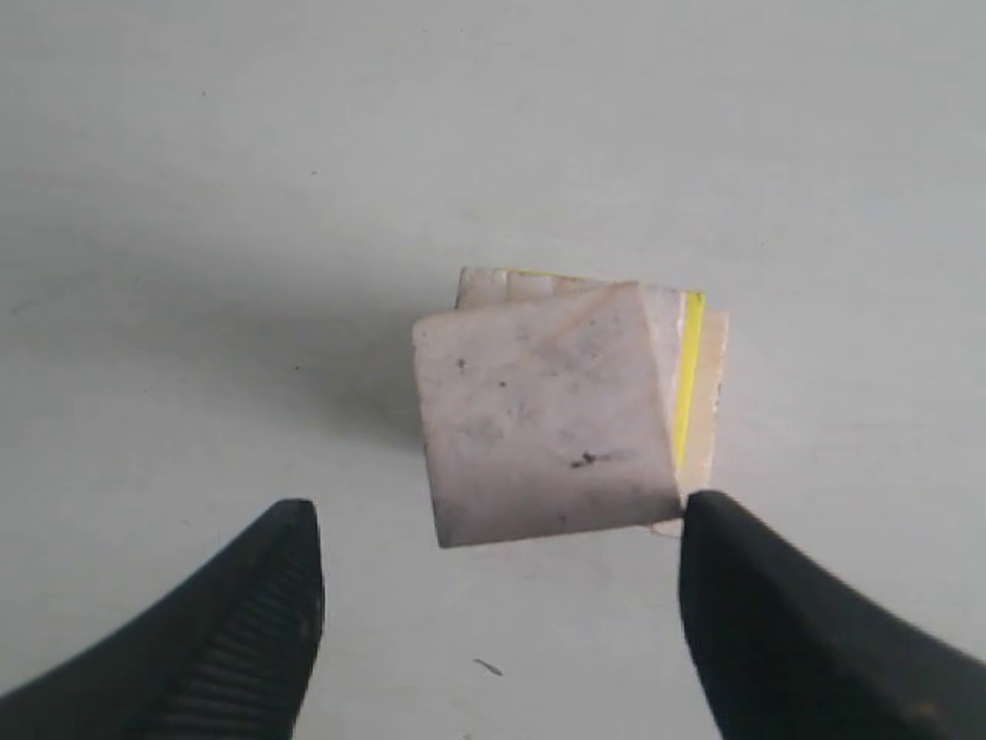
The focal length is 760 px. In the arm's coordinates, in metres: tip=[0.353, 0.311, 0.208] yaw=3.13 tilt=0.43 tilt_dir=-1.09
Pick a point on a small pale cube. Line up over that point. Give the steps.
Small pale cube: pixel (543, 415)
Going straight down, the gripper lands at: (502, 550)
Gap right in the picture ~ 0.006 m
Gap up in the picture ~ 0.021 m
Picture right, in the arm's axes = (cos(yaw), sin(yaw)) = (cos(3.13), sin(3.13)) = (-1.000, 0.012)
Picture up, in the arm's axes = (-sin(yaw), cos(yaw)) = (-0.012, -1.000)
Move = gap right * picture right + gap up * picture up = 0.006 * (-1.000, 0.012) + 0.021 * (-0.012, -1.000) = (-0.006, -0.021) m
Target = tip + move = (0.353, 0.311) + (-0.006, -0.021) = (0.347, 0.290) m
Distance to move = sqrt((-0.006)**2 + (-0.021)**2) = 0.022 m
Lined up before moving (within 0.02 m)? 0.022 >= 0.02, so no
